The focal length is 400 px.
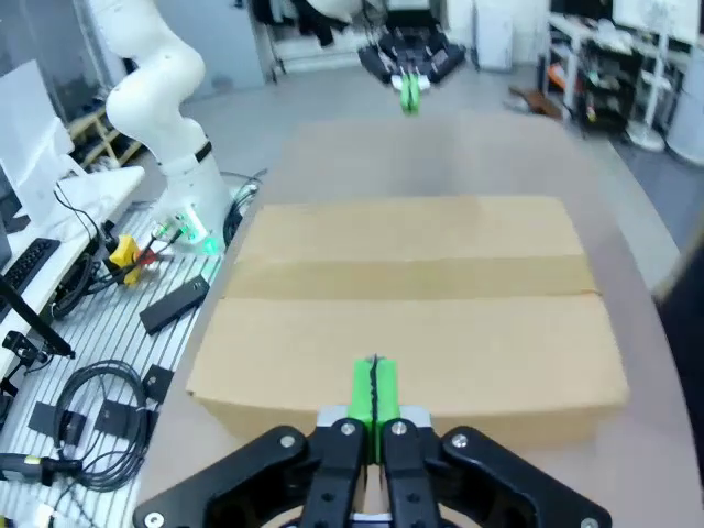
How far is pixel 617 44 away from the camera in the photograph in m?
1.844

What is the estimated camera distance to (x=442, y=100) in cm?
287.5

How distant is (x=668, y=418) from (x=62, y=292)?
1147 mm

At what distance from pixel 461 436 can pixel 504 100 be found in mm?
3277

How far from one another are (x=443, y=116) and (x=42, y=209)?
37.03 inches

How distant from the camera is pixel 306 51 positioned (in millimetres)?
3642

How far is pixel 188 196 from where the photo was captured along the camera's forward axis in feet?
2.441

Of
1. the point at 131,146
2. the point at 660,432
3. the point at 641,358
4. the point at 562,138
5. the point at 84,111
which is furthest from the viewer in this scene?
the point at 131,146

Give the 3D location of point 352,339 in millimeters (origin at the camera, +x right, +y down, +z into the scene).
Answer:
(0, 54, 316)

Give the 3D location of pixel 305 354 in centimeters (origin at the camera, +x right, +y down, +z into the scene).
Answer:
(-3.9, 6.6, 31.1)

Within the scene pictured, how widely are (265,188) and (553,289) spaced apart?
1.678 ft

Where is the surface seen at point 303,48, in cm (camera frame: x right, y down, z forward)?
(-52.2, -234.4, 362.3)

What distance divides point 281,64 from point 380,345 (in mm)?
4215

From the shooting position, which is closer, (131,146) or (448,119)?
(448,119)

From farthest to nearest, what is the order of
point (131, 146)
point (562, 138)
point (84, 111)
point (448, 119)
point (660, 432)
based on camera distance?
point (131, 146), point (84, 111), point (448, 119), point (562, 138), point (660, 432)

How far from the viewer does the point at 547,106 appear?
8.430 ft

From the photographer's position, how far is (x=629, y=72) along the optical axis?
6.608 feet

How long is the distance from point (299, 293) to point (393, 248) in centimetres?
10.0

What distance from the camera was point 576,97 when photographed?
7.717ft

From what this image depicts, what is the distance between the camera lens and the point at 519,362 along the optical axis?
0.919 ft

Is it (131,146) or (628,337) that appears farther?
(131,146)

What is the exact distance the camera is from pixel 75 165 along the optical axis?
91.8cm

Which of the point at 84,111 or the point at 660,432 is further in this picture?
the point at 84,111
